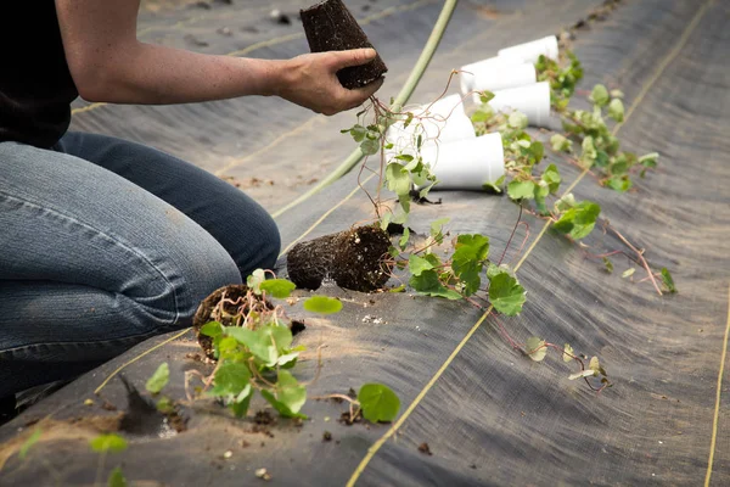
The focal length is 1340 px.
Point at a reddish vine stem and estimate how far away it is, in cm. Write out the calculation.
Position in the image: (640, 258)
Endpoints: (610, 225), (662, 295)
Span in pixels = sqrt((662 - 610)**2 + (295 - 225)**2) = 87 px
Actual span ~ 13.2 cm
Distance from the camera = focal length * actual span / span in pixels = 1340 * 13.2 / 87 = 203.3 cm
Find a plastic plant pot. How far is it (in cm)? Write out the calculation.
Position in the image: (431, 127)
Endpoints: (386, 150), (465, 113)
Span in pixels = sqrt((465 - 386)**2 + (150 - 113)**2) = 87 px
Actual span ~ 13.6 cm
Distance from the camera = focal length * actual span / span in pixels = 1340 * 13.6 / 87 = 209.5 cm
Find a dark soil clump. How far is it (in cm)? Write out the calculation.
Position in the image: (342, 259)
Endpoints: (287, 266), (388, 256)
Span in pixels = sqrt((388 - 287)**2 + (266 - 256)**2) = 101 px
Actual span ~ 12.7 cm
Distance from the camera = focal length * actual span / span in pixels = 1340 * 12.7 / 101 = 168.5 cm
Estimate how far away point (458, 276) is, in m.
1.658
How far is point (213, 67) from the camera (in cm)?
149.8
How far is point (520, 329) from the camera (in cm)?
169.9
